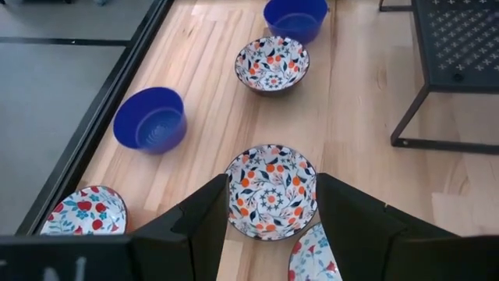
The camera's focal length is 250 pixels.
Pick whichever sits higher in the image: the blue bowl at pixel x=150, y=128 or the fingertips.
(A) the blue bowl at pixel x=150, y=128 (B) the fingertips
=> (A)
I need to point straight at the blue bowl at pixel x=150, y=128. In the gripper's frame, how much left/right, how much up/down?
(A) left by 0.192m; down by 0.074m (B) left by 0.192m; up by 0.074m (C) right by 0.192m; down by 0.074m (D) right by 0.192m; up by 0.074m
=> (A)
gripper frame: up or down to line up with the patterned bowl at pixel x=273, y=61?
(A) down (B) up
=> (B)
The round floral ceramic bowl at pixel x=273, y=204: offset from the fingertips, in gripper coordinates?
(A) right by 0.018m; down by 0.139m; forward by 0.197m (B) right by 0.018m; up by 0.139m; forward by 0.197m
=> (A)
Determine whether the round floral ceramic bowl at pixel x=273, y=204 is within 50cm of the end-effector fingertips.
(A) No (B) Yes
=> (B)
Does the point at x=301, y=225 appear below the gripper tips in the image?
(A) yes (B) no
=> (A)
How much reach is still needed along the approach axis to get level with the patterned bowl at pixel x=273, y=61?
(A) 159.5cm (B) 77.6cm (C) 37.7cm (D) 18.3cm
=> (C)
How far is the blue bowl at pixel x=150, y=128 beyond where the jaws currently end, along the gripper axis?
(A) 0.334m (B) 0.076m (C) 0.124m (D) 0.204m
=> (A)
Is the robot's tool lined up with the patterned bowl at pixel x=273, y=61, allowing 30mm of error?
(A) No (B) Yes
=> (A)
